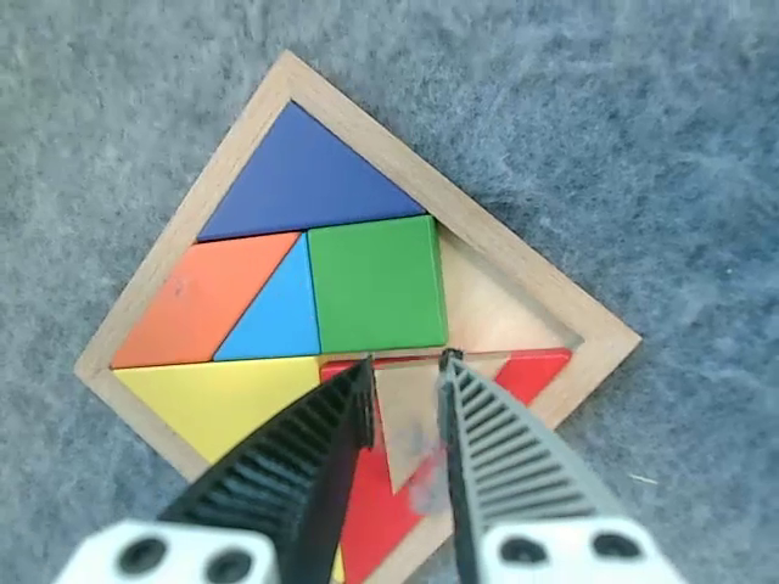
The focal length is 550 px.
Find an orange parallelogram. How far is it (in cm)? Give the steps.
Location: (202, 298)
Endpoints: (170, 275), (235, 322)
Size in the image = √((235 − 170)² + (322 − 275)²) = 80 px
Actual size ≈ 2.5 cm
Depth = focal length × actual size / size in the image = 550 × 2.5 / 80 = 17.2 cm
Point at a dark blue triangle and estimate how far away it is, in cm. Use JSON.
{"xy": [303, 172], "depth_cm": 15.1}
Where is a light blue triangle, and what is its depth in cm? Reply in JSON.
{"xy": [280, 319], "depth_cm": 15.7}
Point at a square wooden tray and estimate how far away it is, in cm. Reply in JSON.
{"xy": [500, 243], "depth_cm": 14.2}
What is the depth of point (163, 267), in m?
0.165
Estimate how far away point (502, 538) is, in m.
0.074
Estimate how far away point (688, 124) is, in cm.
13.3
